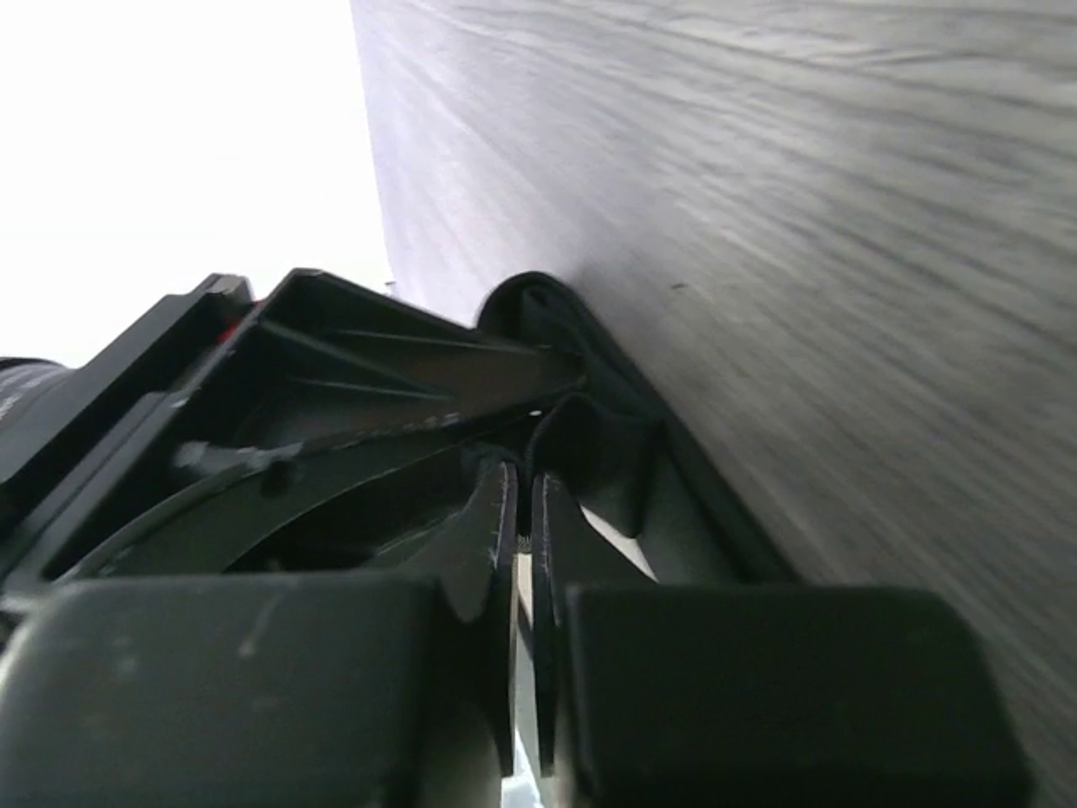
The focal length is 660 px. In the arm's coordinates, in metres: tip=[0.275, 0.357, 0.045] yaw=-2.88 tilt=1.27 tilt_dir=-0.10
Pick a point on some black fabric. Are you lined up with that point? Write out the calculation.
Black fabric: pixel (623, 450)
Going straight down, the gripper lands at: (597, 469)
Error right in the picture ≈ 0.005 m
Error up in the picture ≈ 0.009 m
Picture right, in the arm's axes = (cos(yaw), sin(yaw)) = (cos(-2.88), sin(-2.88)) = (-0.966, -0.259)
Picture up, in the arm's axes = (-sin(yaw), cos(yaw)) = (0.259, -0.966)
Move = error right × picture right + error up × picture up = 0.005 × (-0.966, -0.259) + 0.009 × (0.259, -0.966) = (-0.002, -0.010) m
Goal = tip + move = (0.275, 0.357) + (-0.002, -0.010) = (0.273, 0.347) m
Length of the move = √((-0.002)² + (-0.010)²) = 0.010 m
Lined up (within 0.02 m)? 0.010 < 0.02, so yes
